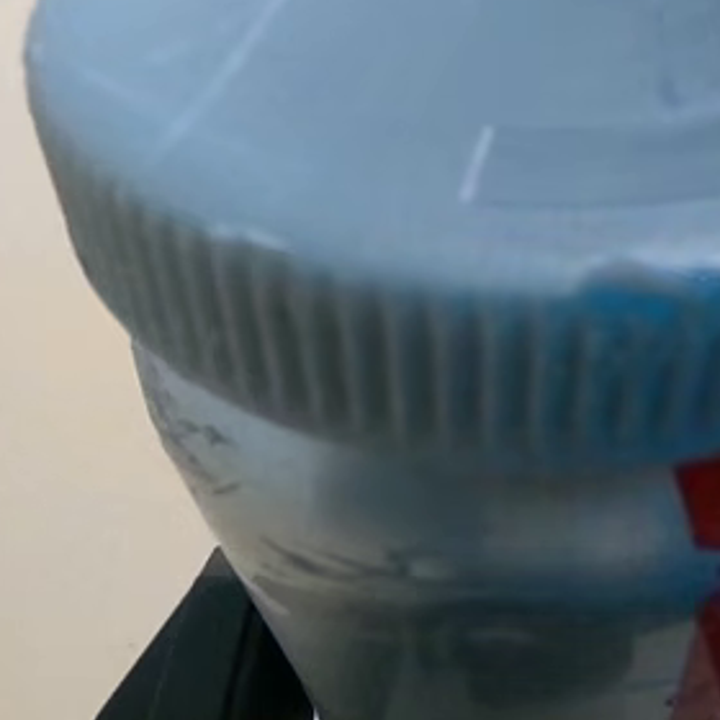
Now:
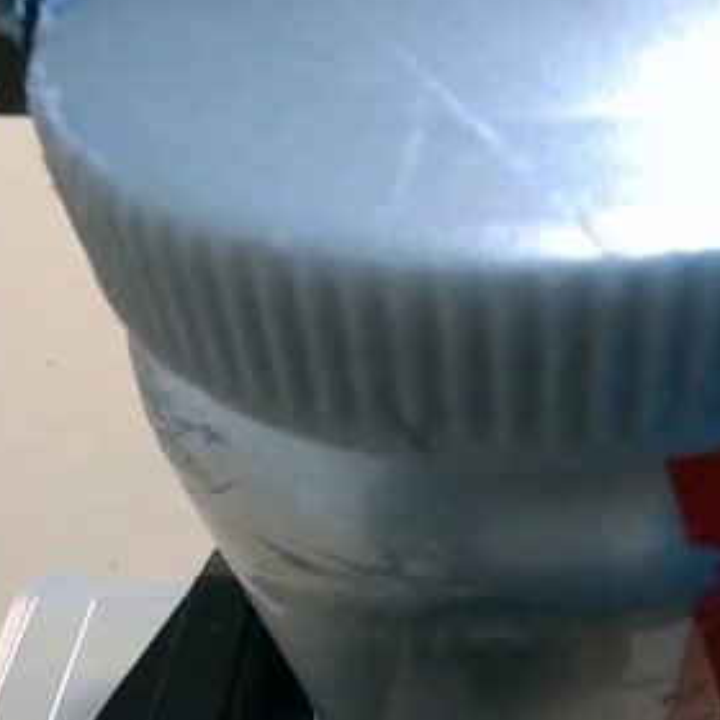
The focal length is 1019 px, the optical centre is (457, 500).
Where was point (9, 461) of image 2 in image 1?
hidden
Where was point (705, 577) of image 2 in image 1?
on the gripper
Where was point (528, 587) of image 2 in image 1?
on the gripper
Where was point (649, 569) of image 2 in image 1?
on the gripper
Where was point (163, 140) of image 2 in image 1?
moved
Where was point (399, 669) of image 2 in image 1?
on the gripper
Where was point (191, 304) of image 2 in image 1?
on the gripper
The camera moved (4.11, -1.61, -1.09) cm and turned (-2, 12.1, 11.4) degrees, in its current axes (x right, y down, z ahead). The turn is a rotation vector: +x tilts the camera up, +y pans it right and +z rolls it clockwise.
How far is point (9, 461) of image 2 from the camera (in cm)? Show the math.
Match in image 1: hidden, so can't triangulate
Depth ≈ 28.1 cm
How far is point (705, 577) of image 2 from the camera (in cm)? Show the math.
Match in image 1: it moves with the camera, so can't triangulate
Depth ≈ 6.2 cm
